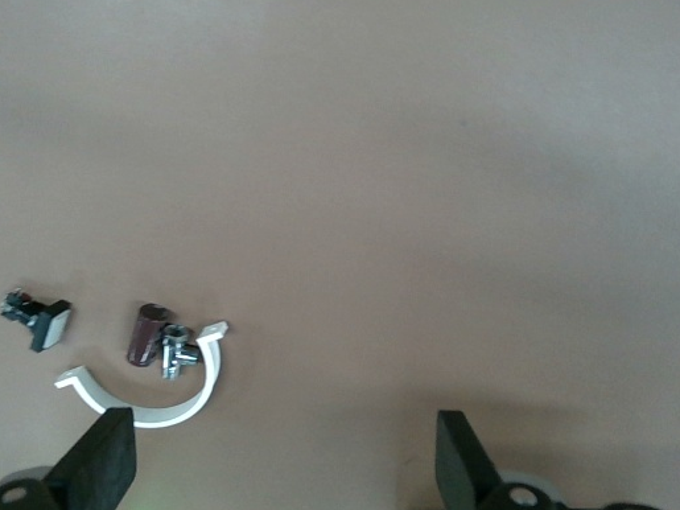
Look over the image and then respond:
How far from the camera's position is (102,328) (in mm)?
536

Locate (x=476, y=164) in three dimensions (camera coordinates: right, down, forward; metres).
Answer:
(0.124, -0.083, 0.473)

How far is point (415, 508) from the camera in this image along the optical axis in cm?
62.7

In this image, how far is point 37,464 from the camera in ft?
1.982

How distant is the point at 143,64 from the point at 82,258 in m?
0.204

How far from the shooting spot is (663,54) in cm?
44.0

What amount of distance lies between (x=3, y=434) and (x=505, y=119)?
2.137 ft

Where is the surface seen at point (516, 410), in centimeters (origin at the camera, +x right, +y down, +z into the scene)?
(19.5, 17.1, 57.4)

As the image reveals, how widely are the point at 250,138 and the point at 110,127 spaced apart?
0.130m

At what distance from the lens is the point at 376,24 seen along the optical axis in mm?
428

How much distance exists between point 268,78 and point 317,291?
0.210m

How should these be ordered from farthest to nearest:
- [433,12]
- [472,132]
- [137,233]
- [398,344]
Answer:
[398,344] → [137,233] → [472,132] → [433,12]

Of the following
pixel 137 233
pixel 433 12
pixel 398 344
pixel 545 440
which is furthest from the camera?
pixel 545 440

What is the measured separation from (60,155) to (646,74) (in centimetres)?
53.1

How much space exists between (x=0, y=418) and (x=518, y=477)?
608 mm

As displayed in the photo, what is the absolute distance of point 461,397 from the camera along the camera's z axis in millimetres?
568

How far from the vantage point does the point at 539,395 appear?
1.860ft

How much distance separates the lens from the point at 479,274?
1.687 ft

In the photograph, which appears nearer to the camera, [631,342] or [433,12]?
[433,12]

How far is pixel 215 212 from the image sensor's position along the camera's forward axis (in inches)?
19.24

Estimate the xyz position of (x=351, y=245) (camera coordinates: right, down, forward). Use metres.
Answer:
(0.011, -0.010, 0.502)

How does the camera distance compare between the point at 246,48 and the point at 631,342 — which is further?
the point at 631,342

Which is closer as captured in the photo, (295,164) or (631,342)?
(295,164)
